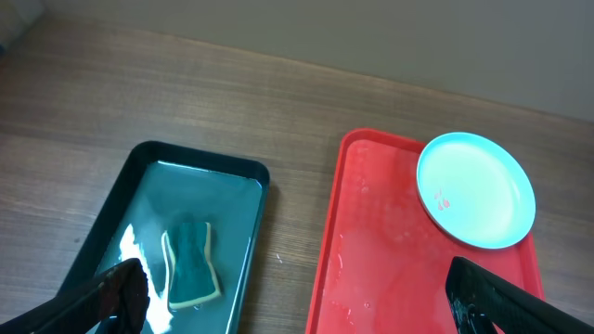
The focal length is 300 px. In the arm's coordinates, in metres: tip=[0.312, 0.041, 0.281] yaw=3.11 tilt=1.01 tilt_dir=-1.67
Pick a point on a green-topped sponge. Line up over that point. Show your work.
Green-topped sponge: pixel (195, 289)
Going straight down, the gripper lands at: (264, 327)
Offset right in the image ≈ -0.079 m
Offset up in the image ≈ 0.035 m
Image right, in the arm's axes = (cos(yaw), sin(yaw)) = (cos(3.11), sin(3.11)) = (-1.000, 0.032)
Image up, in the arm's axes = (-sin(yaw), cos(yaw)) = (-0.032, -1.000)
Move = offset right * image right + offset up * image up = -0.079 * (-1.000, 0.032) + 0.035 * (-0.032, -1.000) = (0.078, -0.038) m
Goal = tip + move = (0.312, 0.041) + (0.078, -0.038) = (0.390, 0.003) m
Length of the move = sqrt(0.078^2 + (-0.038)^2) = 0.087 m
Already lined up (within 0.02 m)? 0.087 >= 0.02, so no
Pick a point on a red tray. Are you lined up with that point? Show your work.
Red tray: pixel (386, 254)
Going straight down, the gripper lands at: (264, 327)
Offset right in the image ≈ 0.157 m
Offset up in the image ≈ 0.090 m
Image right, in the arm's axes = (cos(yaw), sin(yaw)) = (cos(3.11), sin(3.11)) = (-1.000, 0.032)
Image up, in the arm's axes = (-sin(yaw), cos(yaw)) = (-0.032, -1.000)
Move = offset right * image right + offset up * image up = 0.157 * (-1.000, 0.032) + 0.090 * (-0.032, -1.000) = (-0.160, -0.085) m
Goal = tip + move = (0.312, 0.041) + (-0.160, -0.085) = (0.152, -0.044) m
Length of the move = sqrt((-0.160)^2 + (-0.085)^2) = 0.181 m
Lined up (within 0.02 m)? 0.181 >= 0.02, so no
